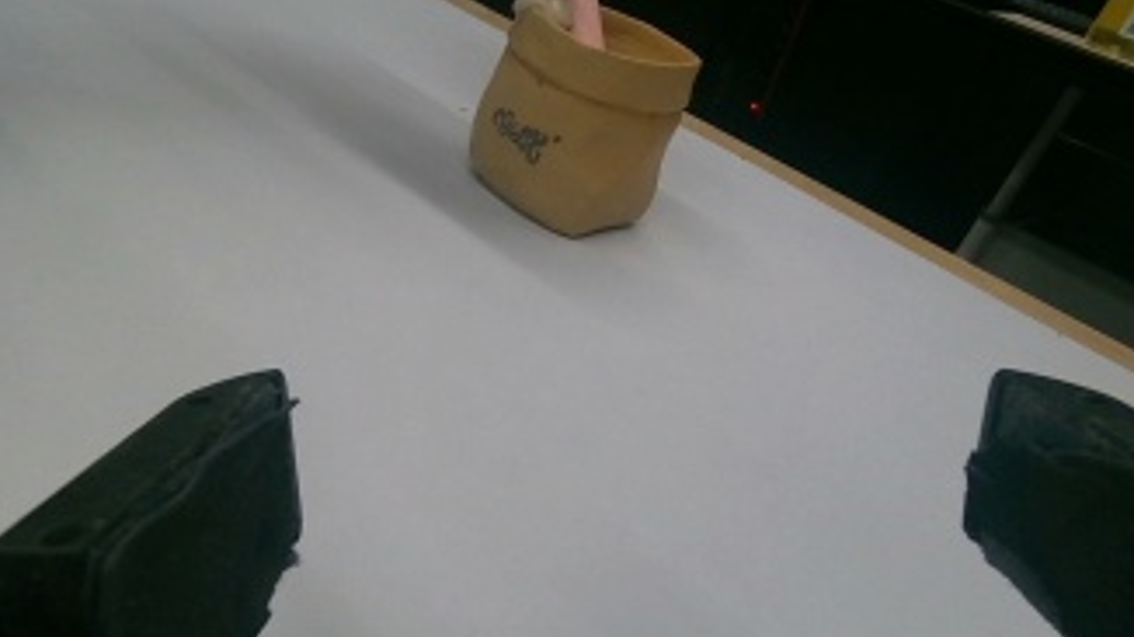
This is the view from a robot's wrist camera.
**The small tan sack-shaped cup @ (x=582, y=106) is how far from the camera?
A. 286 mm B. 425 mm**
A.

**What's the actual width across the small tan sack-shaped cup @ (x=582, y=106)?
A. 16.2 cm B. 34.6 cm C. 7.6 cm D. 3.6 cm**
C.

